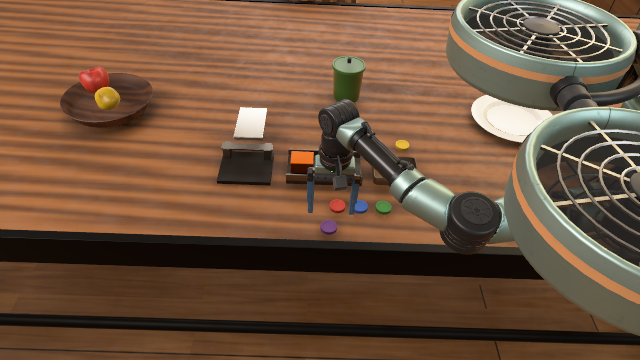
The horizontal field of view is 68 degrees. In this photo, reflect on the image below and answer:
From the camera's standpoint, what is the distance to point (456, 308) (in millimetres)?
1998

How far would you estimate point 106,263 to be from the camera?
1.14 meters

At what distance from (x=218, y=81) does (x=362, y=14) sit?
768mm

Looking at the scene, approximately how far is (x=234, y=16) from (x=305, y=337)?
1.33 m

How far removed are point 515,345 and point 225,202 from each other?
1.38 metres

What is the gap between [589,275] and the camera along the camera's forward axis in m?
0.38

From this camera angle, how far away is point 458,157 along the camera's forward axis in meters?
1.35

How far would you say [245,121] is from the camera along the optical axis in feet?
4.37

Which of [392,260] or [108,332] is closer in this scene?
[392,260]

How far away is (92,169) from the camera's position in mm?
1254

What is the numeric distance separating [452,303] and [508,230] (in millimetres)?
1380

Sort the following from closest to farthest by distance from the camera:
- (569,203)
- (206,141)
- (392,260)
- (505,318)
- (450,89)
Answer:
1. (569,203)
2. (392,260)
3. (206,141)
4. (450,89)
5. (505,318)

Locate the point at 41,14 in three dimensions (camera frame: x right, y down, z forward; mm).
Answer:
(-1117, -664, 1895)

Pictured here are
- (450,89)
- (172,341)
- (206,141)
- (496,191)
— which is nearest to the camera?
(496,191)

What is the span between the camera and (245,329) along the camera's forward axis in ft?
5.38

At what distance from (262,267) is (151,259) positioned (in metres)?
0.26

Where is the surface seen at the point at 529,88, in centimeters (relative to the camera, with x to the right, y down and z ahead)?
(26.9, -11.7, 60.6)

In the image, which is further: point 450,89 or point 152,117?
point 450,89

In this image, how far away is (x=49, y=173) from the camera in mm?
1237

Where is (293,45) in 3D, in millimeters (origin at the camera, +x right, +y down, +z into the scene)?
(-100, -510, 1789)

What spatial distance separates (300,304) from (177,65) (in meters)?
1.06

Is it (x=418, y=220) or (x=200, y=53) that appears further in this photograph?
(x=200, y=53)

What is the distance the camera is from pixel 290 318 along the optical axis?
1934 mm
